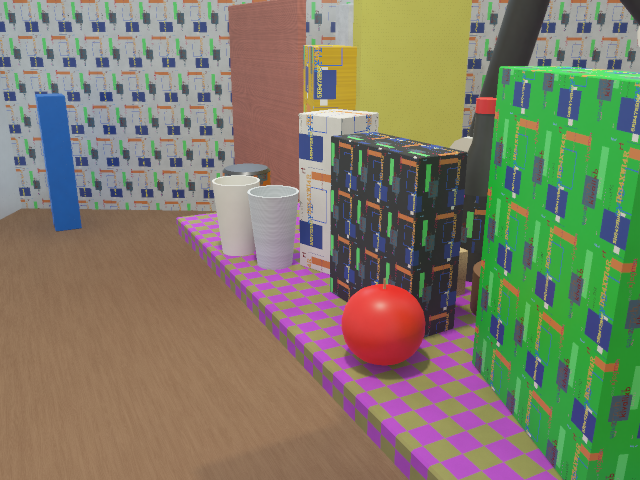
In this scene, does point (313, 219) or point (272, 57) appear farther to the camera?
point (272, 57)

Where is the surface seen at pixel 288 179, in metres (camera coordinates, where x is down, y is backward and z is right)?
(-0.267, -2.675, -0.139)

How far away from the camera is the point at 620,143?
35.5 cm

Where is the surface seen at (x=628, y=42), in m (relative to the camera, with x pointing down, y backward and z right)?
(-1.192, -3.656, 1.861)

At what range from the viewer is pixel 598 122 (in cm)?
37.4

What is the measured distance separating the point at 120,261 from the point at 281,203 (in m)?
2.589

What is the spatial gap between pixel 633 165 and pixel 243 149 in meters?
2.886

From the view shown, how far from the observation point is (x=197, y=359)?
2213mm

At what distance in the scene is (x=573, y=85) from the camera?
39.9cm

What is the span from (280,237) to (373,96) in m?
1.778

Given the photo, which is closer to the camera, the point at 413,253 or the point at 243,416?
the point at 413,253

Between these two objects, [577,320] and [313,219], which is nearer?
[577,320]

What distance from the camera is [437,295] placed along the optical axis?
0.634 meters

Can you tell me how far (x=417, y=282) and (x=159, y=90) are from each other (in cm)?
358.3

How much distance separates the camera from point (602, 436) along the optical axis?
397mm

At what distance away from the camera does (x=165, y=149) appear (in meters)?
3.987

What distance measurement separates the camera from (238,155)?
3223 millimetres
